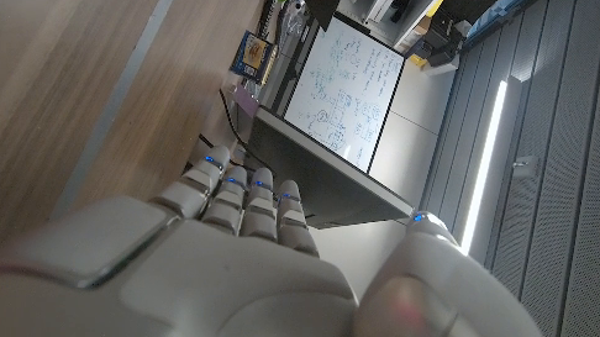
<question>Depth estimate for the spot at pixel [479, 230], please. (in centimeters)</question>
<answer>163.9 cm</answer>
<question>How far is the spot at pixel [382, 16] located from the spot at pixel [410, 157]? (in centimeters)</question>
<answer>117.3 cm</answer>
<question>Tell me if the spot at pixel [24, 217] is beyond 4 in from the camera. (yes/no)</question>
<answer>Yes</answer>
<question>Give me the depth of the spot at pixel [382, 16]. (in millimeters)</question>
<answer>2334 mm</answer>
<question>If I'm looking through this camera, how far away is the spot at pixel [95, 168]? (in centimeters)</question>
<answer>24.3 cm</answer>
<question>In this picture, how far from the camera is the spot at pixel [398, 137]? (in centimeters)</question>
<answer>249.3 cm</answer>
